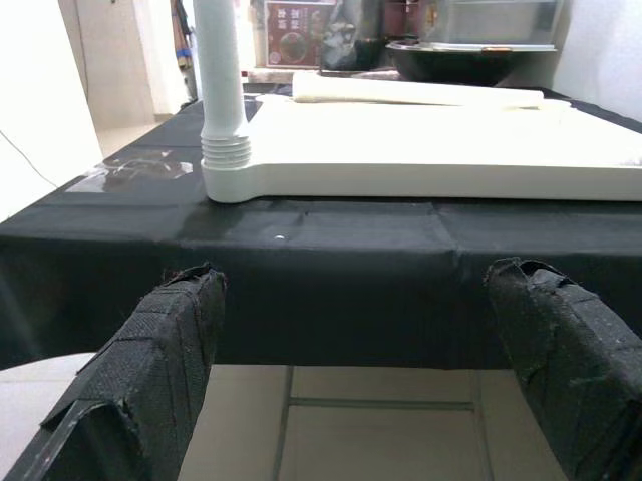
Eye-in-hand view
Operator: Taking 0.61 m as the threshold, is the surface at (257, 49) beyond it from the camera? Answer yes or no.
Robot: Yes
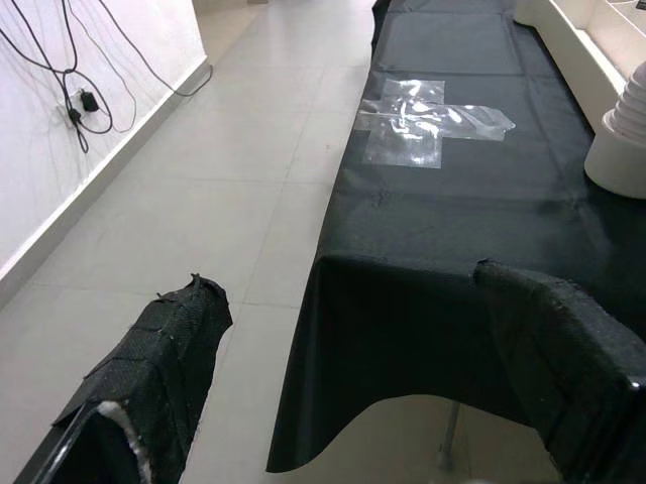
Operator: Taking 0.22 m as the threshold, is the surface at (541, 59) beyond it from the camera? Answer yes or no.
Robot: Yes
